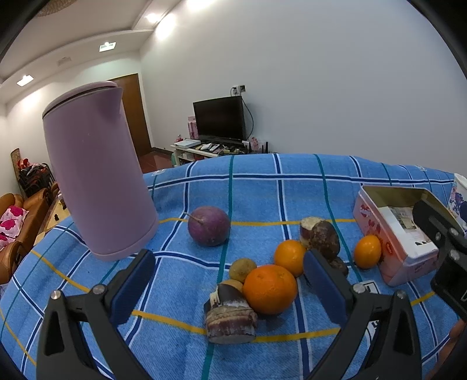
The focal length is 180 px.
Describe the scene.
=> A table with a patterned cloth holds a scattering of round produce, a tall mauve cylinder and an open pink box. Black gripper parts reach in from the edges of the view. Behind the table is a room with pale walls, a dark screen, a wooden door and some brown seating.
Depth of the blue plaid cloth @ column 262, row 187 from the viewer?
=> 27.6 centimetres
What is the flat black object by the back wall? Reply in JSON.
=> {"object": "TV or monitor"}
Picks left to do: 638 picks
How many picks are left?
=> There are 638 picks left to do.
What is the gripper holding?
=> Nothing that can be seen
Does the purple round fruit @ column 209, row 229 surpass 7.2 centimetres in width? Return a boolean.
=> false
